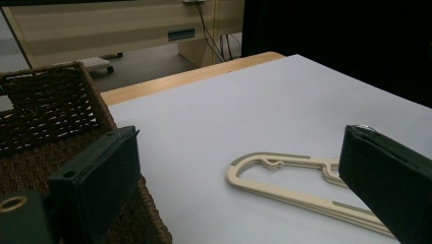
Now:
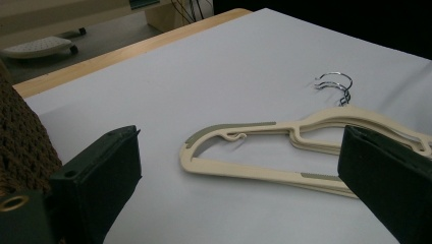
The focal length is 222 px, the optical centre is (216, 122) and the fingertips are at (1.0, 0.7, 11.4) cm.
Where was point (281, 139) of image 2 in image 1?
[315, 173]
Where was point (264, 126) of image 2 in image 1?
[299, 158]
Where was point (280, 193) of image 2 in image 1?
[314, 217]
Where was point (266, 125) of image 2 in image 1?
[301, 158]
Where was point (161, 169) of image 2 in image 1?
[209, 182]
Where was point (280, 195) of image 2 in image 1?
[314, 219]
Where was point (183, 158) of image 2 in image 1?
[229, 172]
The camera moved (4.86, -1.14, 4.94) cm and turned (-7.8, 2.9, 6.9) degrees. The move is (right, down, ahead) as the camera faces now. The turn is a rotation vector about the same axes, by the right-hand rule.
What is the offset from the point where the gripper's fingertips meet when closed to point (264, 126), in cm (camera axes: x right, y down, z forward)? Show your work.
Same point in image 1: (299, 158)
Lens distortion: small
With the camera's turn undone = (299, 158) rotated by (7.8, -2.9, -6.9) degrees = (288, 118)
Disparity in x = 288 - 264 = 24 px
Pixels from centre = 288 - 216 = 72 px
Depth = (focal length * move right - pixels from centre * move ahead) / disparity = (222 * 4.86 - 72 * 4.94) / 24 = (1078.92 - 355.68) / 24 = 723.24 / 24 = 30.1 cm
Right of the camera = (x - centre x) * depth / focal length = (264 - 216) * 30.1 / 222 = 6.5 cm
Down from the camera = (y - centre y) * depth / focal length = (126 - 122) * 30.1 / 222 = 0.5 cm
Offset = (right, down, depth) - fingertips = (6.5, 0.5, 30.1) - (1.0, 0.7, 11.4) = (5.5, -0.2, 18.7) cm
Between the fingers? no
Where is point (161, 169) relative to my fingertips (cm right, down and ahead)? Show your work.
Same point in image 1: (209, 182)
Lens distortion: small
With the camera's turn undone = (209, 182) rotated by (7.8, -2.9, -6.9) degrees = (203, 152)
Disparity in x = 203 - 161 = 42 px
Pixels from centre = 203 - 216 = -13 px
Depth = (focal length * move right - pixels from centre * move ahead) / disparity = (222 * 4.86 - (-13) * 4.94) / 42 = (1078.92 - (-64.22)) / 42 = 1143.14 / 42 = 27.2 cm
Right of the camera = (x - centre x) * depth / focal length = (161 - 216) * 27.2 / 222 = -6.7 cm
Down from the camera = (y - centre y) * depth / focal length = (169 - 122) * 27.2 / 222 = 5.8 cm
Offset = (right, down, depth) - fingertips = (-6.7, 5.8, 27.2) - (1.0, 0.7, 11.4) = (-7.7, 5.1, 15.8) cm
Between the fingers? no
